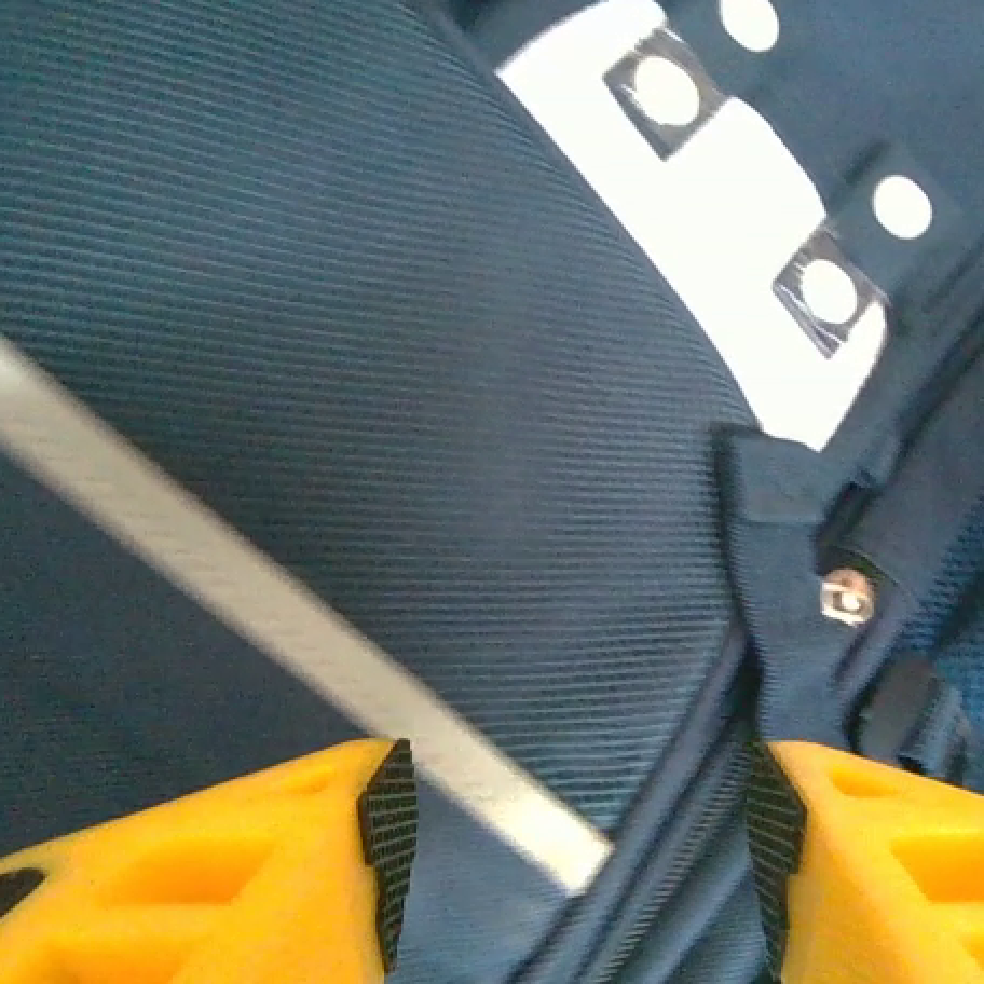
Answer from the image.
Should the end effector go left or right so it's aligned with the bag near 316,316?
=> Left.
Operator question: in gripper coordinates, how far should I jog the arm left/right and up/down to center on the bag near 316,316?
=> It's 4.3 cm left and 3.3 cm up.
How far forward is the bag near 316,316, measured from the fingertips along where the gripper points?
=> About 6.7 cm along the axis.
